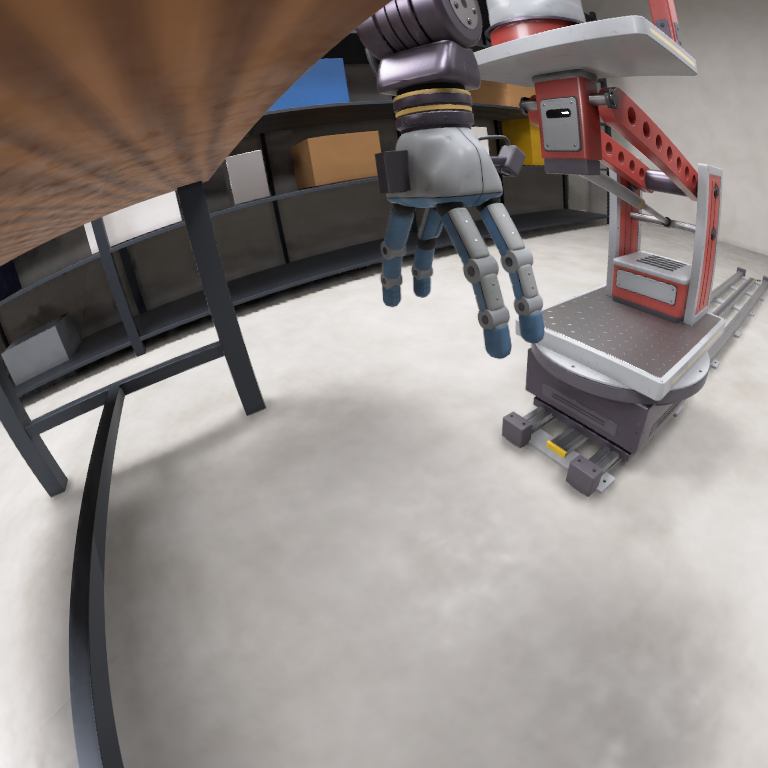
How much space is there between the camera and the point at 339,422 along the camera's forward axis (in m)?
1.105

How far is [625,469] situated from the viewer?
77.4 centimetres

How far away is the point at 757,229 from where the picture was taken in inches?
93.21

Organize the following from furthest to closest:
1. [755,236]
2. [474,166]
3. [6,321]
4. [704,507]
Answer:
[755,236] → [6,321] → [704,507] → [474,166]

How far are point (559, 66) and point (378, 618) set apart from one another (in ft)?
3.094

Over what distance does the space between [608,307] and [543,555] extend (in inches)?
25.44

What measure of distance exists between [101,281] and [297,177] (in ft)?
5.098

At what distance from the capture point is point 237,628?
0.581m

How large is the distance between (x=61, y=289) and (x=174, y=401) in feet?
5.475

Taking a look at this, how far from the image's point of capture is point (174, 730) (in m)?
0.391

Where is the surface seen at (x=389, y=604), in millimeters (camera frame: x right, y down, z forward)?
(10, 390, 609)

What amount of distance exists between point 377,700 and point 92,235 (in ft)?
7.578

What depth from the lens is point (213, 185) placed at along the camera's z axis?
2230mm

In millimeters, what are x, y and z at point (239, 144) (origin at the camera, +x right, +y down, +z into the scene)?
(-997, -1652, 2187)

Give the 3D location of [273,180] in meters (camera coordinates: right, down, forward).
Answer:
(-0.787, -1.450, 2.420)

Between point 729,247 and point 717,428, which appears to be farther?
point 729,247

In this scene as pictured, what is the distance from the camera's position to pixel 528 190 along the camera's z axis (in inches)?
140.17

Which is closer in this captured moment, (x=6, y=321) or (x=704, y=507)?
(x=704, y=507)

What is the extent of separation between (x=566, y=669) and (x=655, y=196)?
480.9 cm

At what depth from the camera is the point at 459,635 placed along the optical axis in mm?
537

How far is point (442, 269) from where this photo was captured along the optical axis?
234.6cm

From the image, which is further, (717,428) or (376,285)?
(376,285)

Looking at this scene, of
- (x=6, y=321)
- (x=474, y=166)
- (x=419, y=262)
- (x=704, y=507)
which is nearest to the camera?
(x=474, y=166)
